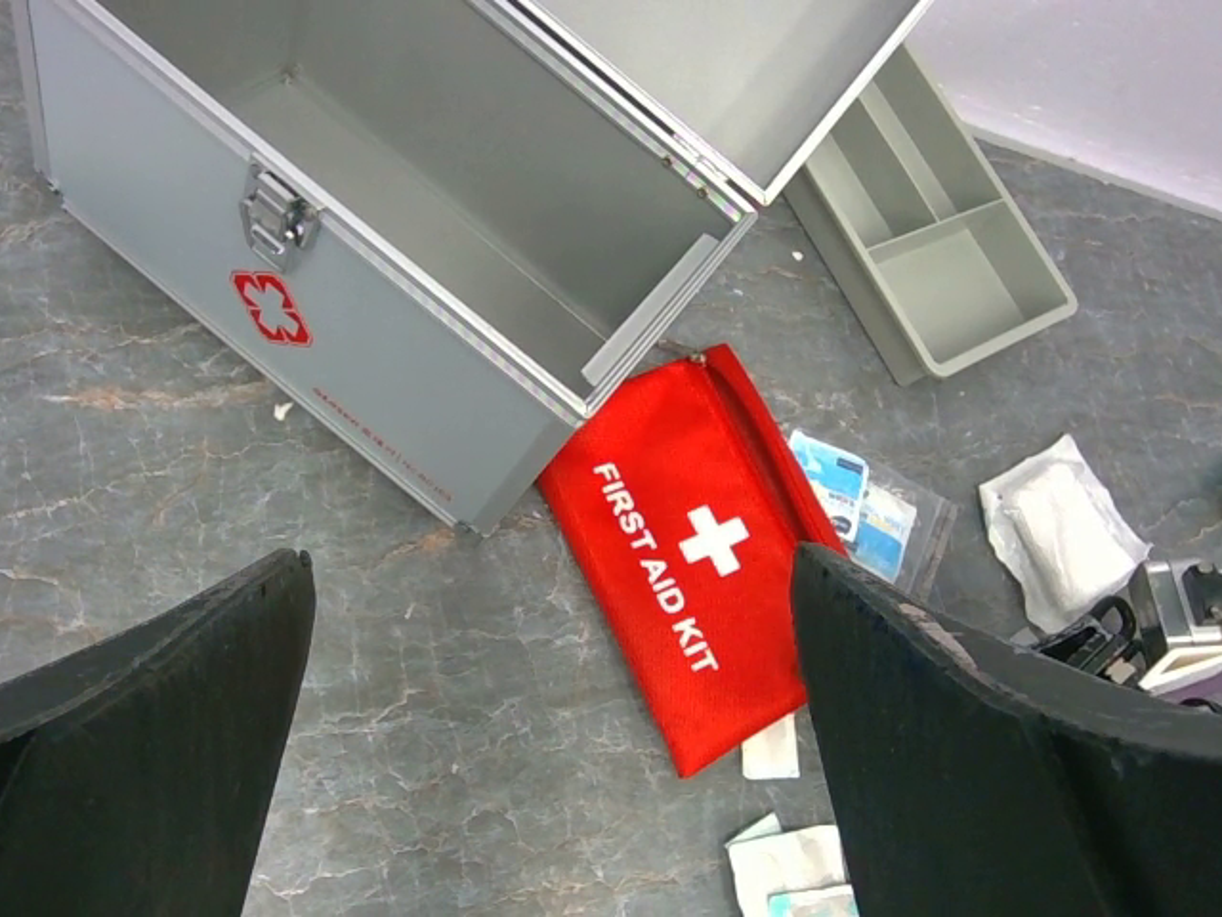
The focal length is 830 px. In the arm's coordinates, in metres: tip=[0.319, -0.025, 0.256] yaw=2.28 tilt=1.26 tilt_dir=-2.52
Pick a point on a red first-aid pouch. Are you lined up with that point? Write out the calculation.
Red first-aid pouch: pixel (673, 486)
Going straight down, the gripper lands at: (404, 694)
Gap right in the picture ≈ 0.129 m
Gap up in the picture ≈ 0.104 m
Picture right, in the arm's axes = (cos(yaw), sin(yaw)) = (cos(2.28), sin(2.28)) = (-0.651, 0.759)
Picture up, in the arm's axes = (-sin(yaw), cos(yaw)) = (-0.759, -0.651)
Move = gap right × picture right + gap up × picture up = 0.129 × (-0.651, 0.759) + 0.104 × (-0.759, -0.651) = (-0.163, 0.030) m
New position = tip + move = (0.319, -0.025) + (-0.163, 0.030) = (0.156, 0.005) m
Distance to move = √((-0.163)² + 0.030²) = 0.166 m
Lined up (within 0.02 m)? 0.166 ≥ 0.02, so no
